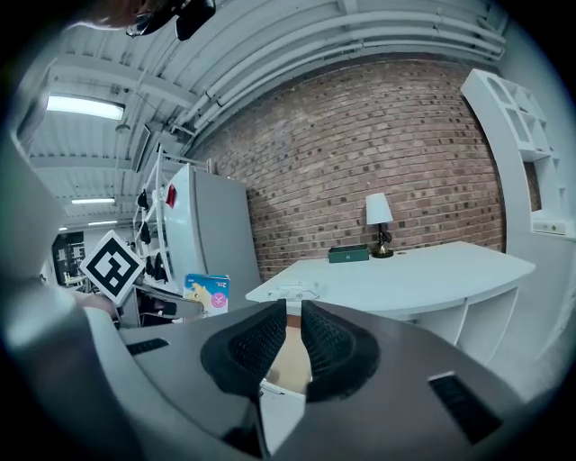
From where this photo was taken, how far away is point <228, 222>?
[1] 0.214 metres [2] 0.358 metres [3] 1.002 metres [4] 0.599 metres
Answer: [3]
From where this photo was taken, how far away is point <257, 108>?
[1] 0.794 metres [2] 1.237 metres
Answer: [2]
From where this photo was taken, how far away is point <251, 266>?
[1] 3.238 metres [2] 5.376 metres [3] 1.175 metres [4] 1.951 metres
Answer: [3]
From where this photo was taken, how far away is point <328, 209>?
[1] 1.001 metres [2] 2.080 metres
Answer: [1]
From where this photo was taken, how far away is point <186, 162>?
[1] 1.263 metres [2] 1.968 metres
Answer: [1]
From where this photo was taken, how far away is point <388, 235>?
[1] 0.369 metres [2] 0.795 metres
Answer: [2]
